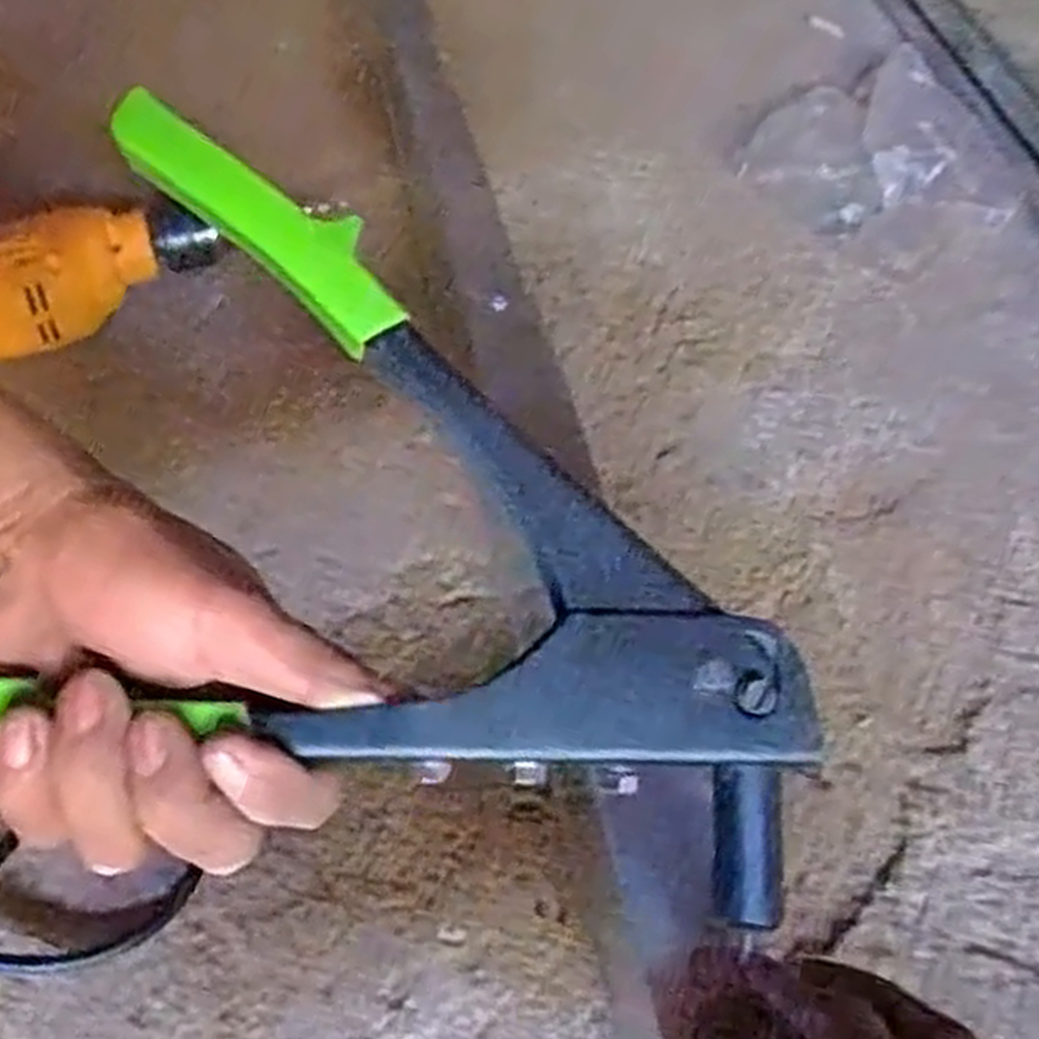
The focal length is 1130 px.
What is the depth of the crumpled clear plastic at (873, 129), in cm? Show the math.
Edges: (746, 178), (1003, 178)
Actual span ~ 16.1 cm
Span in pixels = 1003 - 746 = 257 px
Distance = focal length * actual span / span in pixels = 1130 * 16.1 / 257 = 70.8 cm
